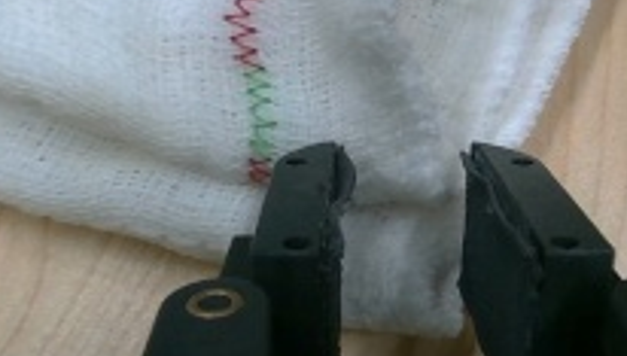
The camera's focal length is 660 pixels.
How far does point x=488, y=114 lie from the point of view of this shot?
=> Close to 110 millimetres.
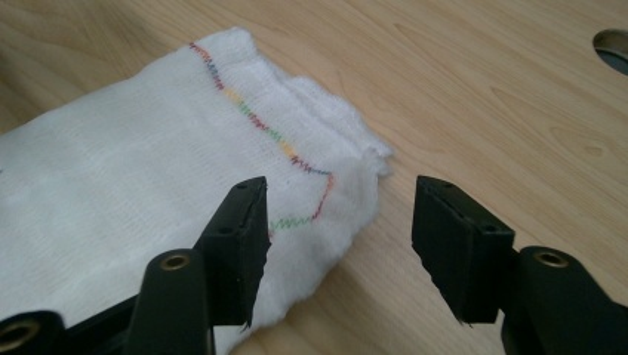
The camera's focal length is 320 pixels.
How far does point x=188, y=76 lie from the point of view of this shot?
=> Close to 160 millimetres.
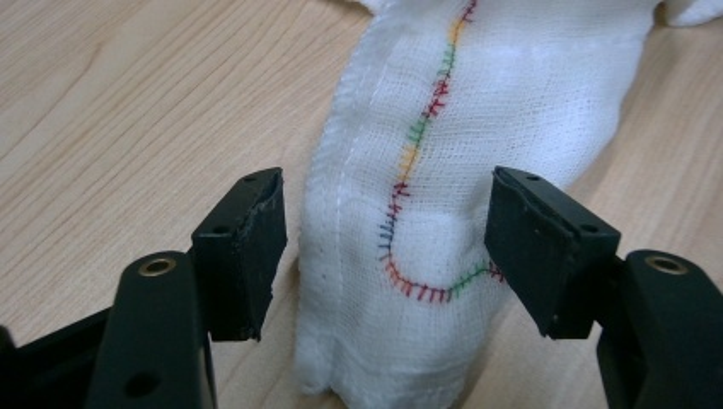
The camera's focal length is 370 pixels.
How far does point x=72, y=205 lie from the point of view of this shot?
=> Close to 120 millimetres.
